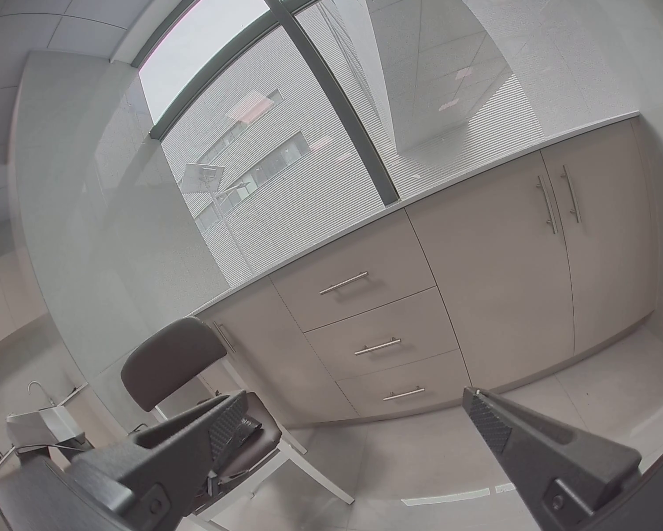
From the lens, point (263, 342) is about 0.799 m away.
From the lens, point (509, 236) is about 0.454 m away.
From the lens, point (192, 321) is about 0.737 m away.
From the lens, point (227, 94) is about 1.047 m away.
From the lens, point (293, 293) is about 0.688 m away.
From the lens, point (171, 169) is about 1.344 m away.
